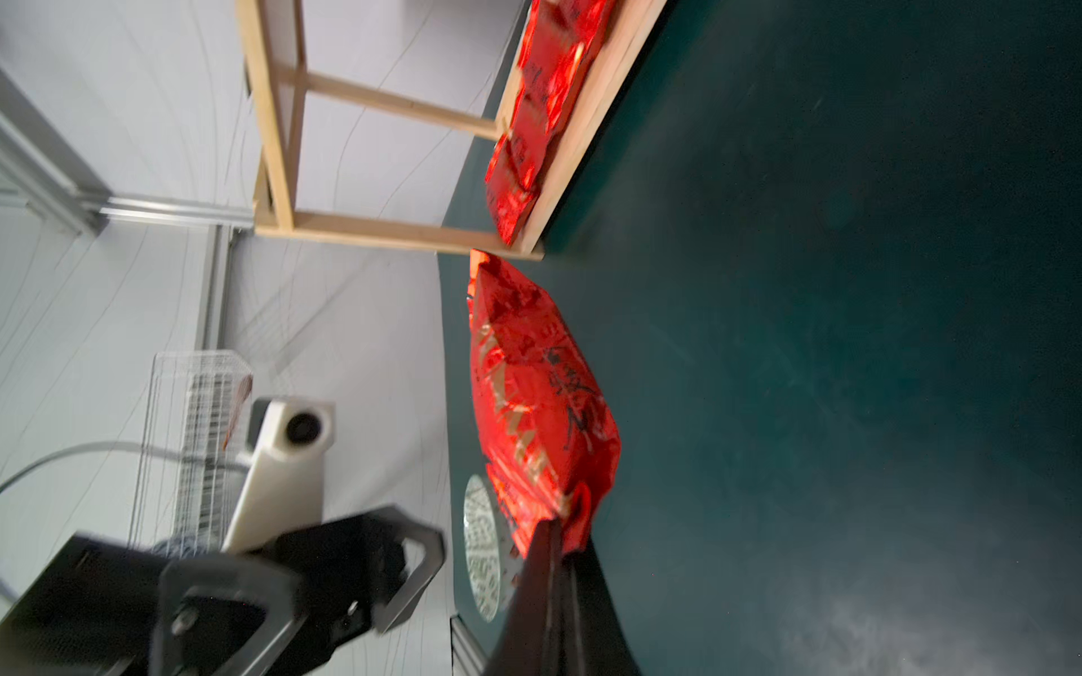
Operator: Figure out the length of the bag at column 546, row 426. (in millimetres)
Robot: 82 mm
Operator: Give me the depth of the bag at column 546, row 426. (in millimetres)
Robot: 91 mm
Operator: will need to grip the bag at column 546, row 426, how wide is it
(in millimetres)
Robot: 34 mm
